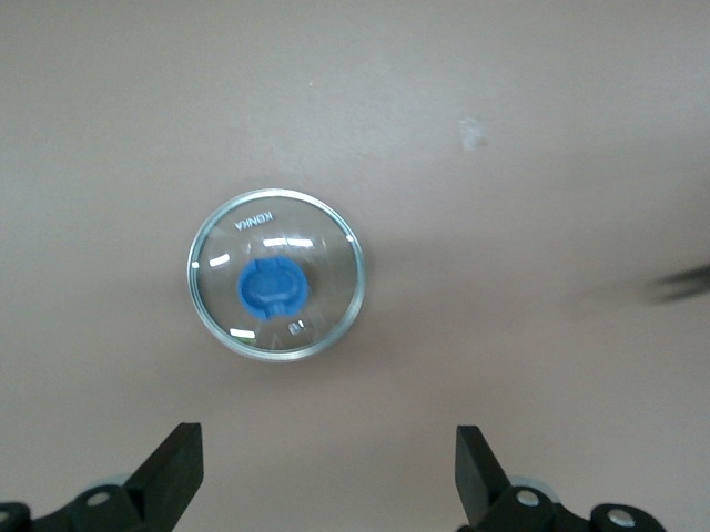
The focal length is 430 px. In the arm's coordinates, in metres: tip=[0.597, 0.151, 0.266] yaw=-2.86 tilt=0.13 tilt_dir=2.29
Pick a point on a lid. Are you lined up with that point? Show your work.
Lid: pixel (323, 255)
Going straight down, the gripper lands at: (332, 277)
Offset right in the picture ≈ -0.009 m
Offset up in the picture ≈ 0.023 m
Picture right, in the arm's axes = (cos(yaw), sin(yaw)) = (cos(-2.86), sin(-2.86)) = (-0.961, -0.278)
Picture up, in the arm's axes = (-sin(yaw), cos(yaw)) = (0.278, -0.961)
Move = offset right * picture right + offset up * picture up = -0.009 * (-0.961, -0.278) + 0.023 * (0.278, -0.961) = (0.015, -0.020) m
Target = tip + move = (0.597, 0.151) + (0.015, -0.020) = (0.612, 0.131) m
Length of the move = sqrt(0.015^2 + (-0.020)^2) = 0.025 m
Lined up (within 0.02 m)? 0.025 >= 0.02, so no
